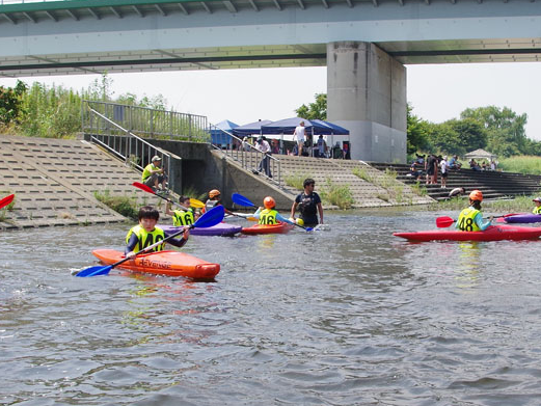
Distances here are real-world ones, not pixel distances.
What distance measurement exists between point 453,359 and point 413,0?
1420 inches

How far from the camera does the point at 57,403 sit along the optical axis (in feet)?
17.1

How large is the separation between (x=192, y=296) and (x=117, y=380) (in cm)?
378

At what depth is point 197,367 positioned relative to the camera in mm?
6154

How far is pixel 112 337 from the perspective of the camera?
723cm

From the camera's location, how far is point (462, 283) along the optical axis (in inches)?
410

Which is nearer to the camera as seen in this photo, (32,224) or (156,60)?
(32,224)

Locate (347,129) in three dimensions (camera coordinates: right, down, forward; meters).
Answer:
(3.94, -3.74, 42.09)

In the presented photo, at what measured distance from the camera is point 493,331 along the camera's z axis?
7249mm

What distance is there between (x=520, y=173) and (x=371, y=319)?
169 feet

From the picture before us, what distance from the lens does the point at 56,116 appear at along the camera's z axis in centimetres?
2727

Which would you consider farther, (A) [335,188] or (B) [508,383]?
(A) [335,188]

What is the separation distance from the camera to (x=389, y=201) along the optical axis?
35.2 meters

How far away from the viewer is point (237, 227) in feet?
59.2

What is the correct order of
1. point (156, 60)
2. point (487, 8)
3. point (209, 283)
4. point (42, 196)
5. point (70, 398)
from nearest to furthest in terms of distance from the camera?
point (70, 398) → point (209, 283) → point (42, 196) → point (487, 8) → point (156, 60)

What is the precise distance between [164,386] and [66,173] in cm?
1838

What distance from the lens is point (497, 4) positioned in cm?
3868

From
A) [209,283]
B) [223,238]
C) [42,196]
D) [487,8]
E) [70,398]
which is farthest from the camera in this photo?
[487,8]

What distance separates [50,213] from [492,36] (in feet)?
84.8

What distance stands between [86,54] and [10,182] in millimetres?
26125

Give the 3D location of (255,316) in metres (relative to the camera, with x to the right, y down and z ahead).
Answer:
(-0.14, 1.13, 8.27)

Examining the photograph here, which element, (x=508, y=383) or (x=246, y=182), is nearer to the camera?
(x=508, y=383)

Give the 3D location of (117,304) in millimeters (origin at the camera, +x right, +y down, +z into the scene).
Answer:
(-1595, 1081, 8925)
